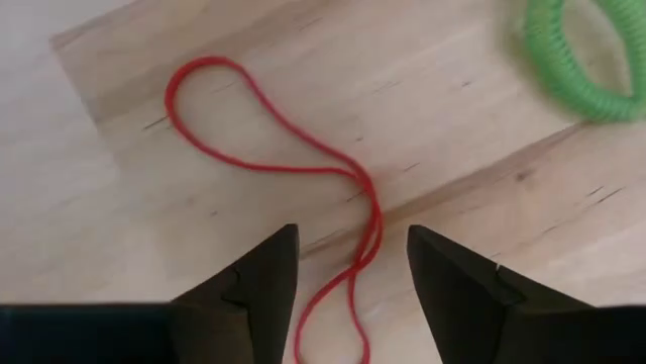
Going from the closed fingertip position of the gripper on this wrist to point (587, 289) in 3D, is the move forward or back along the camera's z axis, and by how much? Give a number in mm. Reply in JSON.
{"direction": "forward", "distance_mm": 21}

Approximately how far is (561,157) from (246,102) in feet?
0.377

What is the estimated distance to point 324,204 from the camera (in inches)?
4.49

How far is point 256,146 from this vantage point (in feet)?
0.356

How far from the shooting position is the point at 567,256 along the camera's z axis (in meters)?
0.127

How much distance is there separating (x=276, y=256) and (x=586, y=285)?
129mm

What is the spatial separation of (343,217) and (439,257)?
0.041 metres

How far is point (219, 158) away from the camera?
10.8 centimetres

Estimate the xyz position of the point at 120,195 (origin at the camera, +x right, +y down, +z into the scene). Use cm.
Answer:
(-6.7, 0.3, 10.7)

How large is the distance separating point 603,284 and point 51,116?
20.9 centimetres

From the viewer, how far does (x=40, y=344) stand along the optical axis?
0.036 metres

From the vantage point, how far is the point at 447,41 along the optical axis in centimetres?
10.9

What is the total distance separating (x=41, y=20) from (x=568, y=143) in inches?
7.03

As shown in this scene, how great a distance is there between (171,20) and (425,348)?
0.480ft

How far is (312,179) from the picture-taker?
0.367 feet

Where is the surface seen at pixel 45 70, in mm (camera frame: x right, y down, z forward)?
(-85, -35, 99)

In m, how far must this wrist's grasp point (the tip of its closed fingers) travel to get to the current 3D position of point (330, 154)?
0.031

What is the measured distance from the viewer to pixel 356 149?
0.367ft

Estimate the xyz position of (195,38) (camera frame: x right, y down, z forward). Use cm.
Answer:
(-4.1, -4.6, 10.1)

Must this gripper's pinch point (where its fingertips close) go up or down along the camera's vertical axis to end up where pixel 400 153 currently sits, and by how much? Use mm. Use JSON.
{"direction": "up", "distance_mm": 30}

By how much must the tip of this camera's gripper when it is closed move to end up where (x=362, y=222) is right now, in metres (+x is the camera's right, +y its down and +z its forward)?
(0.003, -0.006, 0.007)

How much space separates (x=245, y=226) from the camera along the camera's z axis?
0.113m
